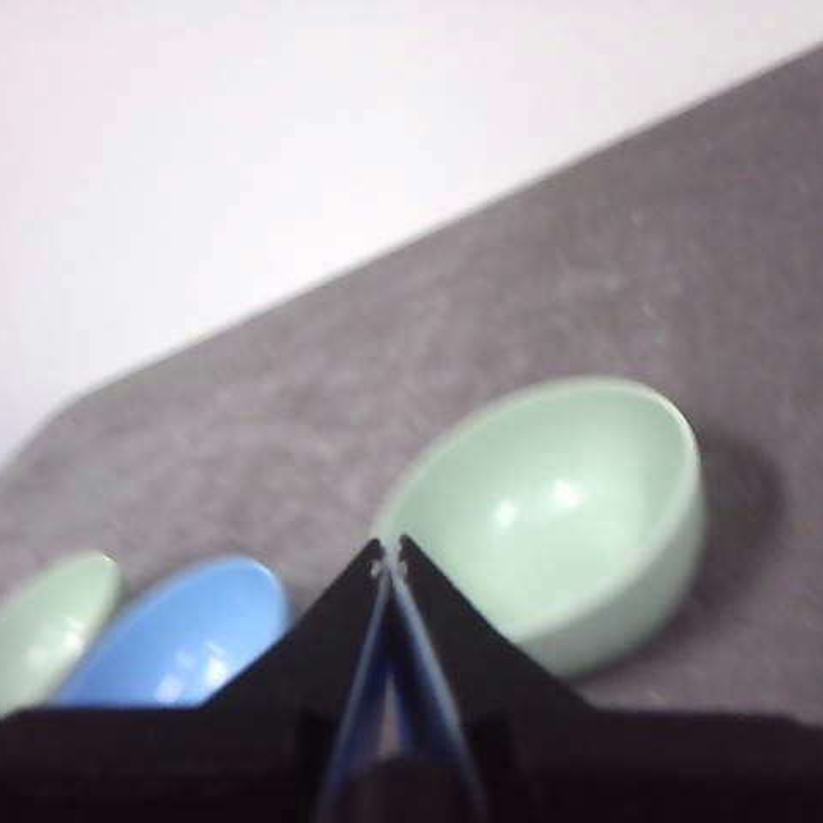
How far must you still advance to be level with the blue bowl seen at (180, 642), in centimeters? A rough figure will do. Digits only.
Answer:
22
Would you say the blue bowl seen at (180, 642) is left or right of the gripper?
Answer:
left
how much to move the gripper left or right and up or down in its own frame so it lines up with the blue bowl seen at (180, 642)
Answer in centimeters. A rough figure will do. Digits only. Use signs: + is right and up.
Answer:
(-11, -19)
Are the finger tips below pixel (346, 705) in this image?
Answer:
no
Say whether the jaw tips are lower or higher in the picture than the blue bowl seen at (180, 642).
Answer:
higher
